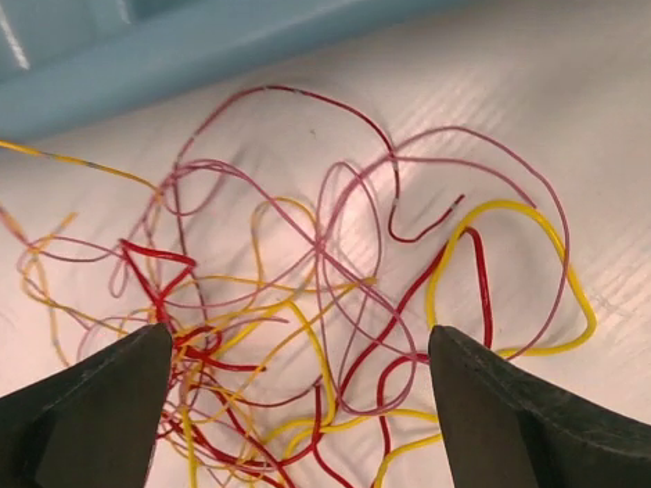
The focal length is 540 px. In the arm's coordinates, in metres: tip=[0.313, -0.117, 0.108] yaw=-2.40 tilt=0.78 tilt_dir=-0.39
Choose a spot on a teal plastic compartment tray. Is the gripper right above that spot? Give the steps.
Teal plastic compartment tray: pixel (18, 38)
Going straight down, the gripper lands at: (385, 275)
Error right in the picture ~ -0.162 m
Error up in the picture ~ 0.103 m
Picture right, in the arm's axes = (cos(yaw), sin(yaw)) = (cos(-2.40), sin(-2.40)) = (-0.737, -0.675)
Picture up, in the arm's axes = (-sin(yaw), cos(yaw)) = (0.675, -0.737)
Move = error right * picture right + error up * picture up = -0.162 * (-0.737, -0.675) + 0.103 * (0.675, -0.737) = (0.189, 0.033) m
Target = tip + move = (0.313, -0.117) + (0.189, 0.033) = (0.502, -0.084) m
Distance to move = sqrt(0.189**2 + 0.033**2) = 0.192 m
Lined up (within 0.02 m)? 0.192 >= 0.02, so no
